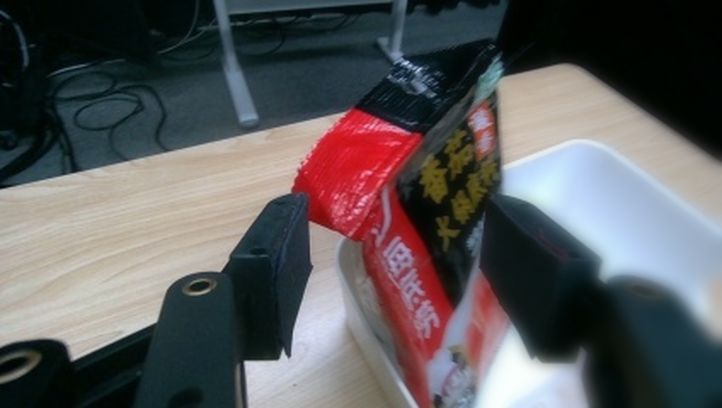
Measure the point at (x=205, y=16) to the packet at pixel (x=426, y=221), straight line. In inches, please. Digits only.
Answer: 74.1
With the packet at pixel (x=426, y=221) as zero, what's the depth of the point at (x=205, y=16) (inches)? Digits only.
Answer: 58.8
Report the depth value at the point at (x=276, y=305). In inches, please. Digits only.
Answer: 2.9
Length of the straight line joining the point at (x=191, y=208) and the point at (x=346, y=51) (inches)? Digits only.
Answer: 64.3
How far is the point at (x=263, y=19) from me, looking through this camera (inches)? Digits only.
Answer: 73.5
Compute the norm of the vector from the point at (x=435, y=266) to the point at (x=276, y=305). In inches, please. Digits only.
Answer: 4.8
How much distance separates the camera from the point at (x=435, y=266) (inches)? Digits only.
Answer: 7.2
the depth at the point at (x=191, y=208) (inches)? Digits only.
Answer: 13.0
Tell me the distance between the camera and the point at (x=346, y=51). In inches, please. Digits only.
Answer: 70.2
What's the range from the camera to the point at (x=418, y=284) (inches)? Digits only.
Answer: 7.0
